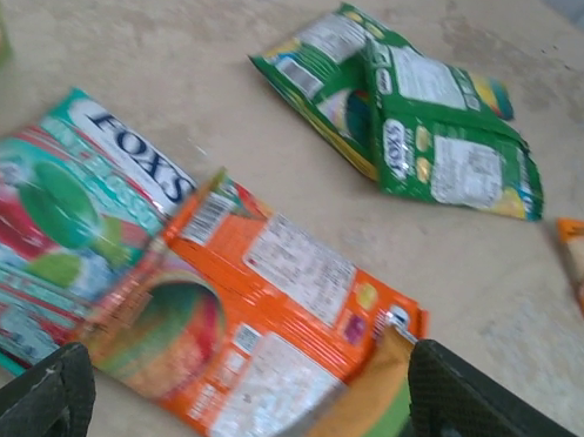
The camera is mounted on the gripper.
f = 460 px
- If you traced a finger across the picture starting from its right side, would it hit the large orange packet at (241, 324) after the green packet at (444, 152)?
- yes
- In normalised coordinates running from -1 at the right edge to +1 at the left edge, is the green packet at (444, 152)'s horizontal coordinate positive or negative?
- negative
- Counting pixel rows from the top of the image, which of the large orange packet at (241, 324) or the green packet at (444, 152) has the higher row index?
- the large orange packet
